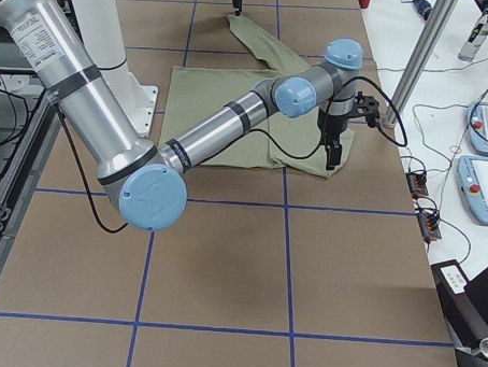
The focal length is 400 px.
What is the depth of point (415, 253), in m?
1.146
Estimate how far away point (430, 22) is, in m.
1.137
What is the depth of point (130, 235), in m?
1.179
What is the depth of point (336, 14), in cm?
190.1
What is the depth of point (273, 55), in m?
1.700
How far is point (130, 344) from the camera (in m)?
0.996
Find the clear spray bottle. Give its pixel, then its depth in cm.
(475, 37), 177.3 cm
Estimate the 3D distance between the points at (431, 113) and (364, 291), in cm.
97.6
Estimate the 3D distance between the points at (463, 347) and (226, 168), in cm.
85.8
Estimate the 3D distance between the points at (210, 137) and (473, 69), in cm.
162.0
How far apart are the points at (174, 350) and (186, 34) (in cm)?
139.7
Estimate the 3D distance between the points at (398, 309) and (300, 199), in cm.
42.0
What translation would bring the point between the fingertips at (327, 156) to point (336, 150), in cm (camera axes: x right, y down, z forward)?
-1.0, 0.1, -11.6
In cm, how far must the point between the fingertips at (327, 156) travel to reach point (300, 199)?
22.5
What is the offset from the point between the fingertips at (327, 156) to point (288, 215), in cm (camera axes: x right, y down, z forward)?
-7.3, 16.0, 15.9
